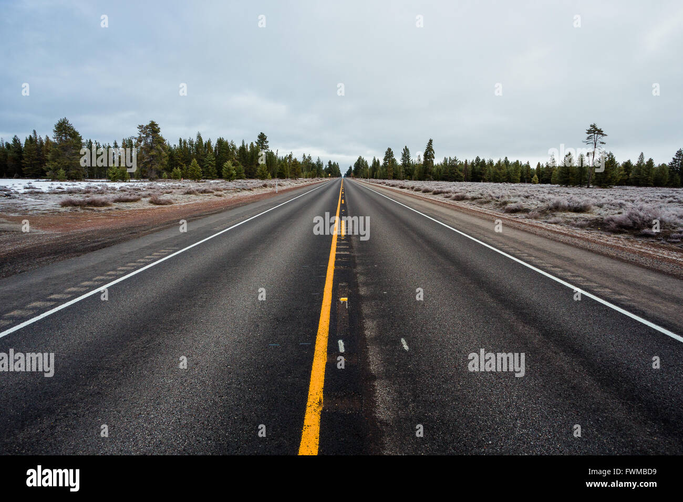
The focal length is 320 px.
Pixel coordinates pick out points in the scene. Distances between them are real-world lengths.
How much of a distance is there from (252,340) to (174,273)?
148 inches

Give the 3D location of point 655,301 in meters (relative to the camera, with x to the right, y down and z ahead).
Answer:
(5.35, 0.86, 5.42)

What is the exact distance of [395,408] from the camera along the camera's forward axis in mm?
2799

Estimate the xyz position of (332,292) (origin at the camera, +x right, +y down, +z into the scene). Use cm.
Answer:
(-16, 74, 570)

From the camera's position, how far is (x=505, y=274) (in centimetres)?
684

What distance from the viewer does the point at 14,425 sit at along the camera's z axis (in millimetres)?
2645

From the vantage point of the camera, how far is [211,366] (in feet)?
11.3

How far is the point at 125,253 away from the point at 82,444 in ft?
24.1

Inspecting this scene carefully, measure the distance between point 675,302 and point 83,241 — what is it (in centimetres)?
1483

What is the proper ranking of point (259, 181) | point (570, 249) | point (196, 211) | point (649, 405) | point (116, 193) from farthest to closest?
1. point (259, 181)
2. point (116, 193)
3. point (196, 211)
4. point (570, 249)
5. point (649, 405)

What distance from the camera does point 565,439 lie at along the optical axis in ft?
8.29

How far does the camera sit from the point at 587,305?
5188mm

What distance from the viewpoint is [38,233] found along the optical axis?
11695 millimetres

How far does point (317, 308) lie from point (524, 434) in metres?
3.09

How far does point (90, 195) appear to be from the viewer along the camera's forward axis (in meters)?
26.0

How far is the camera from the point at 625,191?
1758 inches

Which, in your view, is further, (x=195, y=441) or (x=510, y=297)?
(x=510, y=297)

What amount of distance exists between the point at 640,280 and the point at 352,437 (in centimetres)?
741

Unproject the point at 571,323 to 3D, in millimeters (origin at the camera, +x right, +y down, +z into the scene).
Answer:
(3276, 1037, 4543)

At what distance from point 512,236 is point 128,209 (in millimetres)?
21965

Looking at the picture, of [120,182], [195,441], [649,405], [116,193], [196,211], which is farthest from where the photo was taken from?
[120,182]

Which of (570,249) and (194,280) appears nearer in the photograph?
(194,280)

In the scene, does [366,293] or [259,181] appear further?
[259,181]
